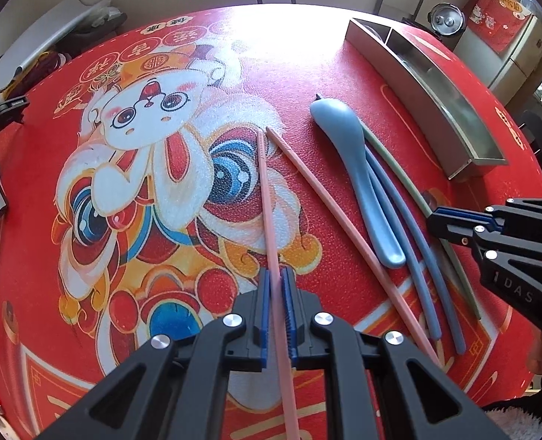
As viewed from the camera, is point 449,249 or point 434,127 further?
point 434,127

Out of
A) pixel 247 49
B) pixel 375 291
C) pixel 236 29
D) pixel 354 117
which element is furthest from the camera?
pixel 236 29

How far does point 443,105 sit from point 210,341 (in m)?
0.349

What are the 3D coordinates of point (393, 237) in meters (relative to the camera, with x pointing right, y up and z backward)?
(0.080, -0.011, -0.134)

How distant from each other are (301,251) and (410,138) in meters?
0.160

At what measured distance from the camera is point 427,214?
0.494ft

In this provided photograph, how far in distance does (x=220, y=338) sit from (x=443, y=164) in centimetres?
23.2

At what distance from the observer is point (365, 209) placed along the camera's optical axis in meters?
0.145

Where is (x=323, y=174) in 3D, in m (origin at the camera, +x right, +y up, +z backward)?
(0.038, 0.033, -0.160)

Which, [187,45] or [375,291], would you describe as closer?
[375,291]

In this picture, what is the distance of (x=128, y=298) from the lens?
0.392ft

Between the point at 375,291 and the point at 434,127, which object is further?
the point at 434,127

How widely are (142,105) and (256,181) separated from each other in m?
0.150

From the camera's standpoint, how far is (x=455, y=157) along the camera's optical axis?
15.2cm

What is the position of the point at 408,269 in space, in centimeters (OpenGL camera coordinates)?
(9.6, -3.4, -13.7)

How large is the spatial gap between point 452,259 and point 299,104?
0.609 ft

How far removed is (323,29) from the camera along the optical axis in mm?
271

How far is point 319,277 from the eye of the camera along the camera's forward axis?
133 mm

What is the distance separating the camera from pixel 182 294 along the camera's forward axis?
124 mm

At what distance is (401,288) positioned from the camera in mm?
132

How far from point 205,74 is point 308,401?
11.61 inches

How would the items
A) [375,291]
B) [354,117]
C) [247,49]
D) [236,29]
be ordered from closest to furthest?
[375,291] < [354,117] < [247,49] < [236,29]

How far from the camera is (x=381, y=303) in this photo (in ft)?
0.420
